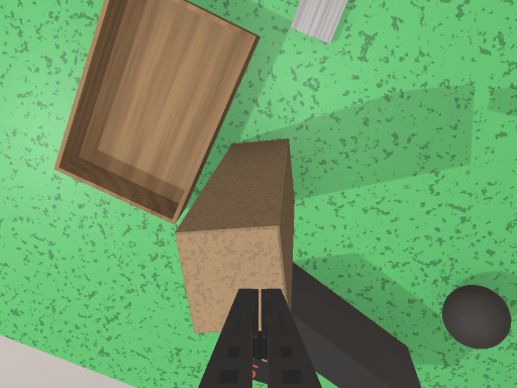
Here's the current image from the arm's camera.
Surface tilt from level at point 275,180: 90°
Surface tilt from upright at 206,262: 90°
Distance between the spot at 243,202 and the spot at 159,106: 0.13 metres
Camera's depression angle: 69°
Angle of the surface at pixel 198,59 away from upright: 90°
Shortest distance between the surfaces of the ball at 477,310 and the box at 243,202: 0.12 metres
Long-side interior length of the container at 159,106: 0.12 metres
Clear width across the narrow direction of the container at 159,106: 0.08 metres
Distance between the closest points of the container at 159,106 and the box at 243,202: 0.01 metres
